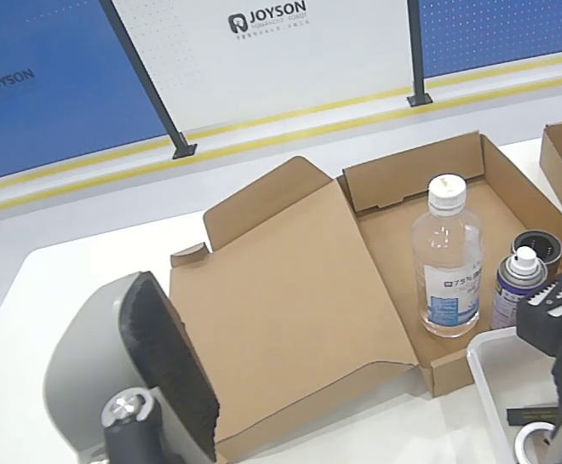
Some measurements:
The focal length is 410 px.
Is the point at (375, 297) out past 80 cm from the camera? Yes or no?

No.

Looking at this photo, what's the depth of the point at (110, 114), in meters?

2.644 m.

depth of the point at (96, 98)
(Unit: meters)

2.583 m.

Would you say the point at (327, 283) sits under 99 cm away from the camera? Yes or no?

Yes.

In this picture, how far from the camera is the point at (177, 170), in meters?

2.554 m.

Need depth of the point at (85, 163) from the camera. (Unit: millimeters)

2871 mm.

